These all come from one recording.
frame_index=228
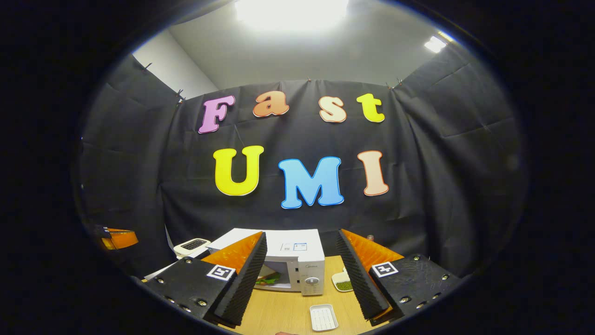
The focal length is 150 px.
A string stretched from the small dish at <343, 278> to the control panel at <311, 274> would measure 10 inches.
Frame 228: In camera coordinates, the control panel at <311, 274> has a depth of 14 inches.
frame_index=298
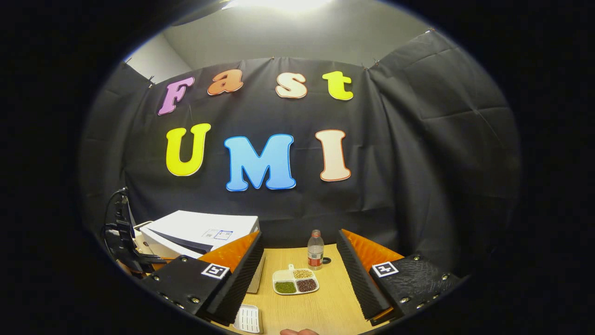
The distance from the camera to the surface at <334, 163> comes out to 31 inches.
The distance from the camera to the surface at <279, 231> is 29 inches.
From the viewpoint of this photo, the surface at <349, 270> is 4 inches away.
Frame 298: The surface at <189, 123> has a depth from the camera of 26 inches.
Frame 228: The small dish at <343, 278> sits 18 inches from the camera.
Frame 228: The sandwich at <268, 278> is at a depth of 17 inches.
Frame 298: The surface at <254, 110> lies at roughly 29 inches from the camera.
